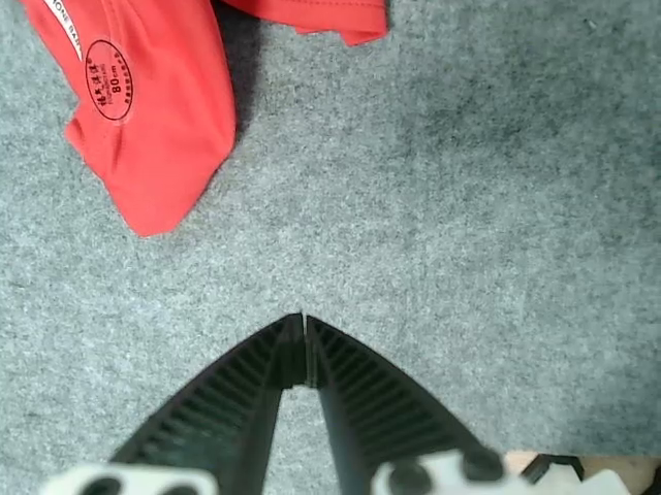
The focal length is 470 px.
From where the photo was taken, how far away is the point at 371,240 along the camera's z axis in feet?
0.72

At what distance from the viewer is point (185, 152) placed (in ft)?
0.69

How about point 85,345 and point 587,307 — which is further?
point 85,345

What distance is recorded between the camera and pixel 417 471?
0.07 metres

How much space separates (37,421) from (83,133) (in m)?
0.18

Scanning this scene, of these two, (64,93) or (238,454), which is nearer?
(238,454)

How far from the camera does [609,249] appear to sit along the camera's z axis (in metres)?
0.20

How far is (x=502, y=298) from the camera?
215 millimetres

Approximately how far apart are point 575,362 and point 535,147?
0.10 metres

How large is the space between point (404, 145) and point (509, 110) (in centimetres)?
4.6

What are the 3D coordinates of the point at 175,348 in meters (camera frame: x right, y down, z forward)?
(-0.083, 0.054, 0.251)

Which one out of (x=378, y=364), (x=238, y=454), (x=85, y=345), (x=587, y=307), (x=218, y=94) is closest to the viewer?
(x=238, y=454)

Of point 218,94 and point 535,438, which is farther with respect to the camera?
point 535,438

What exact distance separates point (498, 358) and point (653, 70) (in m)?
0.14

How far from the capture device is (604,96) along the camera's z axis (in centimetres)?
19.1

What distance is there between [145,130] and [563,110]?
18.0cm

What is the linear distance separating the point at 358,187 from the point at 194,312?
0.11m

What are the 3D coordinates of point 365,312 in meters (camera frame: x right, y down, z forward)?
(0.018, 0.032, 0.228)

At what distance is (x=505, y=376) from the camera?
0.728 ft

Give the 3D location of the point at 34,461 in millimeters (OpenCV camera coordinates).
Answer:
(-180, 130, 284)

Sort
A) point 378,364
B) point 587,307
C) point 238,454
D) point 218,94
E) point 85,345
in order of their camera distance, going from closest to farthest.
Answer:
point 238,454
point 378,364
point 218,94
point 587,307
point 85,345

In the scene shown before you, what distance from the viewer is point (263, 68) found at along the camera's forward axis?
0.21 metres

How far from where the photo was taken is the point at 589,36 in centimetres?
18.7
